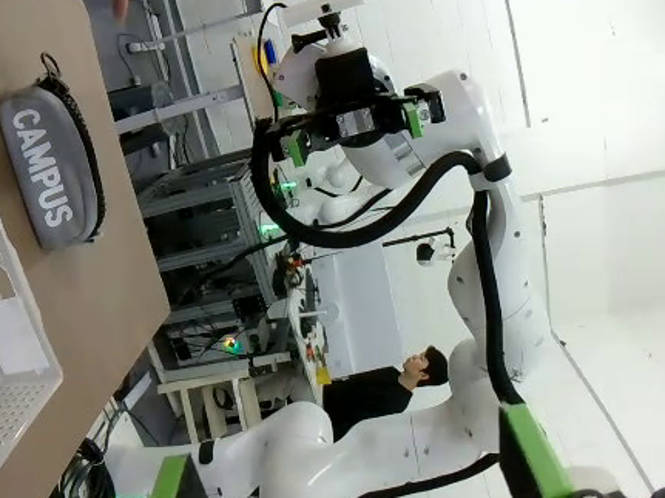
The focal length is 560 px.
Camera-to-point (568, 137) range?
13.2 ft
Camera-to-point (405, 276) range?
13.9 ft
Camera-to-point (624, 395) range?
11.4 ft
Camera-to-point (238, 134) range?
13.6 ft
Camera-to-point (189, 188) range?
8.7 ft
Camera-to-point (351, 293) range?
8.2 ft
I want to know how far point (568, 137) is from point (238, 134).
8.3 ft
